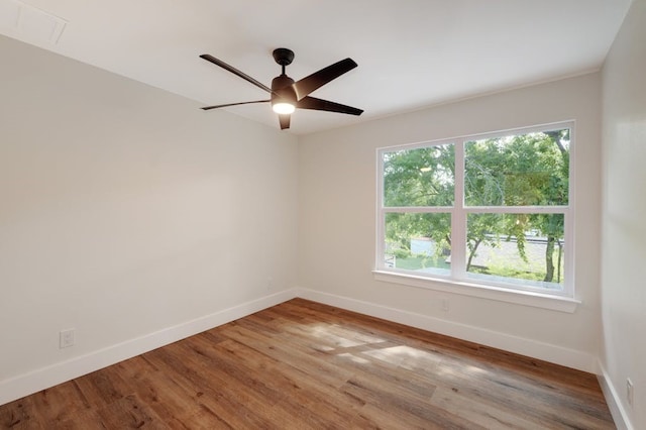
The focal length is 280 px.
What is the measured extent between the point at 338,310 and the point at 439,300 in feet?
4.31

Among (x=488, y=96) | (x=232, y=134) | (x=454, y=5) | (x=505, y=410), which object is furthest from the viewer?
(x=232, y=134)

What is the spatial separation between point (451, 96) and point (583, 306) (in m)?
2.19

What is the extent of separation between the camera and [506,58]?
6.90ft

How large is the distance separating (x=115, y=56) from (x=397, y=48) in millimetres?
2138

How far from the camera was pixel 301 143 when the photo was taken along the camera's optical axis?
167 inches

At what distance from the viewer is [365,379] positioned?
2.19 meters

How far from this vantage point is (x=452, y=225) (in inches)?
118

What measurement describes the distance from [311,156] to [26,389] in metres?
3.57

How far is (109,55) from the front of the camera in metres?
2.12

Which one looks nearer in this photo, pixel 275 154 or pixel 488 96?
pixel 488 96

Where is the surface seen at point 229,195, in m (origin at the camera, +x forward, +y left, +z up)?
(3.34, 1.12, 0.24)

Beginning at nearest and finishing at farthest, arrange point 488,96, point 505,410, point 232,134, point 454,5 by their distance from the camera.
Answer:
point 454,5 → point 505,410 → point 488,96 → point 232,134

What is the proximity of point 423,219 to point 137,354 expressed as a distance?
125 inches

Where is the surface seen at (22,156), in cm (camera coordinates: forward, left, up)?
(196, 212, 41)

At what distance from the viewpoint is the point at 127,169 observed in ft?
8.12

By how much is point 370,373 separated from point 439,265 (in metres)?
1.44

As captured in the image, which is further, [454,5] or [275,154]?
[275,154]

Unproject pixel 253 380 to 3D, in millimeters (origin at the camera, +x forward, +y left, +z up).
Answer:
(2180, 543, -1297)

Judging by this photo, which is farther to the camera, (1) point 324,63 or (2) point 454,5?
(1) point 324,63

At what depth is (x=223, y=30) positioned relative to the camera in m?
1.83

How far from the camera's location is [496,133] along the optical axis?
275 cm

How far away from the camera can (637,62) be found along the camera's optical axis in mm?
1479
